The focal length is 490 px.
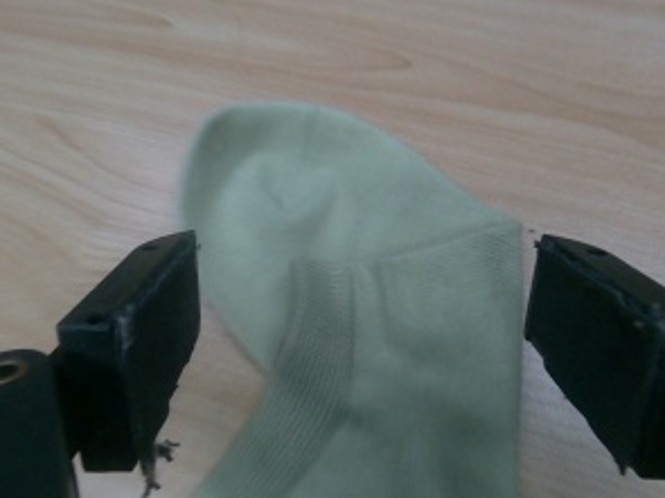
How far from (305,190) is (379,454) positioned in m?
0.077

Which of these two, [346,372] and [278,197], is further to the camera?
[278,197]

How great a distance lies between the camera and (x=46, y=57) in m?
0.189

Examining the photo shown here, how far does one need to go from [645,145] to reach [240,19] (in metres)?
0.151

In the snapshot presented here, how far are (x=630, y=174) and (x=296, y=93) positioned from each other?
0.364 ft

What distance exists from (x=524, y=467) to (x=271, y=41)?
0.162 metres

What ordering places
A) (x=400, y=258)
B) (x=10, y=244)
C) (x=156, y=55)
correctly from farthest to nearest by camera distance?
(x=156, y=55) > (x=10, y=244) > (x=400, y=258)

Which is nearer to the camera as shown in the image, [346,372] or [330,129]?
[346,372]

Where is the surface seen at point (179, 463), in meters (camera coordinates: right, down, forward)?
(-0.039, 0.055, 0.124)

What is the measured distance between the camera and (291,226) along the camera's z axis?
0.139m

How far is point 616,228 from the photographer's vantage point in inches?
5.71

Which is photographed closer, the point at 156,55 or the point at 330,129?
the point at 330,129

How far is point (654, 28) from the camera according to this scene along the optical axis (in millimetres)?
178

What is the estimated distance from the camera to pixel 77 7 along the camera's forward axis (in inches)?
7.90

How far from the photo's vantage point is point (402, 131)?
163 mm

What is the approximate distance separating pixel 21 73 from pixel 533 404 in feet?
0.697

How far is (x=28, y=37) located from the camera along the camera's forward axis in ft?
0.638

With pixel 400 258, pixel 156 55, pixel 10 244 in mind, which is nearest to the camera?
pixel 400 258

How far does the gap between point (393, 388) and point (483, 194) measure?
0.073 m

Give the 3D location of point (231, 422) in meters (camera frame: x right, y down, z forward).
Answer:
(-0.026, 0.045, 0.127)

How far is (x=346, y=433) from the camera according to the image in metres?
0.102

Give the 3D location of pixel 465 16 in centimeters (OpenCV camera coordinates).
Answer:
(5.0, -8.8, 18.5)

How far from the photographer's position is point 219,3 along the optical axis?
0.196m
